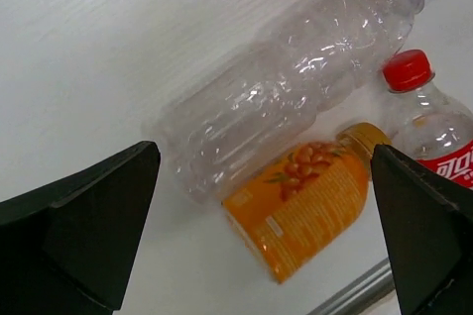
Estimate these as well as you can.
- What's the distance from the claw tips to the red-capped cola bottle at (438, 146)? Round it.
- 15 centimetres
